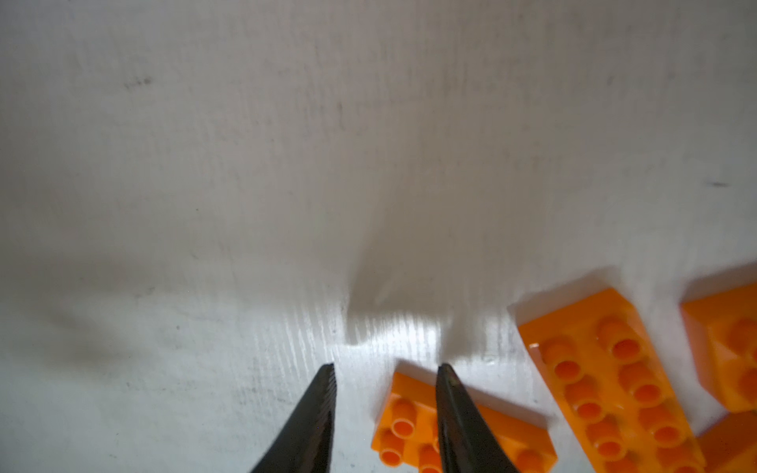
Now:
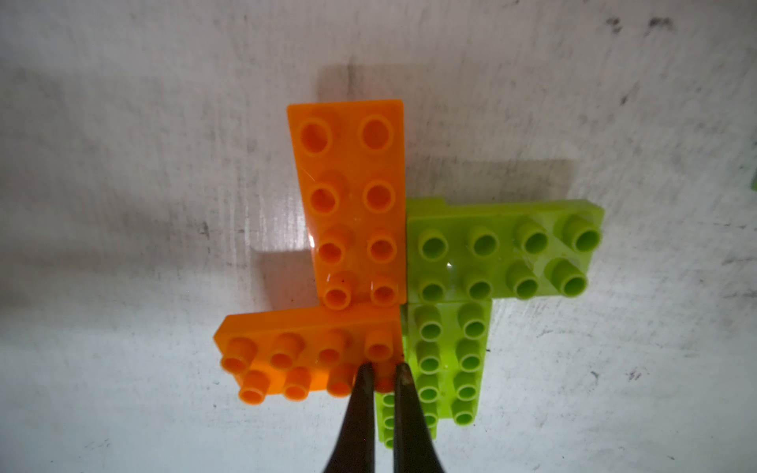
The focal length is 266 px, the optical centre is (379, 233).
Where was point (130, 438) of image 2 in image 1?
out of view
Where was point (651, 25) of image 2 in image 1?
out of view
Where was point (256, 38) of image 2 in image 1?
out of view
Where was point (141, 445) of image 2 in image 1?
out of view
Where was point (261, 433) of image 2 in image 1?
out of view
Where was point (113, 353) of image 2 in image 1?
out of view
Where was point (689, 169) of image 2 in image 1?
out of view
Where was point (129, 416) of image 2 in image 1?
out of view
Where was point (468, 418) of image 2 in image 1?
out of view
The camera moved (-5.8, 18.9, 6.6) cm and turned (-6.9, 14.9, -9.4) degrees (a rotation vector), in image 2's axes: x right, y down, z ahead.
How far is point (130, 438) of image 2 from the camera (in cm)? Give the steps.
Match in image 1: out of view, so can't triangulate
Depth by eye: about 15.0 cm
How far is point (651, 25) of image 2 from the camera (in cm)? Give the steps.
Match in image 1: out of view, so can't triangulate
Depth by eye: about 8.8 cm
